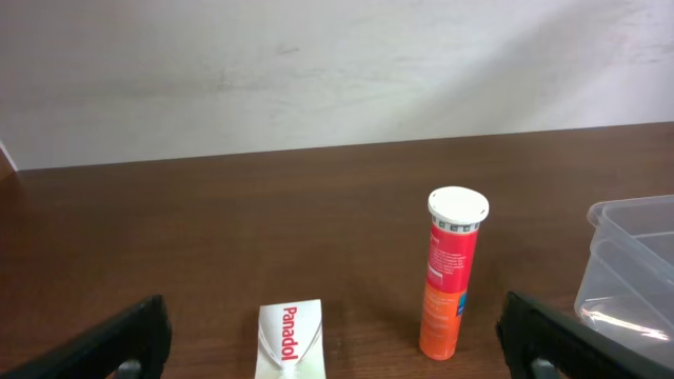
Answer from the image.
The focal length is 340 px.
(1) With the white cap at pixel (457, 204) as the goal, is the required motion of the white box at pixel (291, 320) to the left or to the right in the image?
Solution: Right.
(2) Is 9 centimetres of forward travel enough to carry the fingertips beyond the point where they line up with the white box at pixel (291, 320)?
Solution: No.
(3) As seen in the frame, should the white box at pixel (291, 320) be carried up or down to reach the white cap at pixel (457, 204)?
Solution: Up.
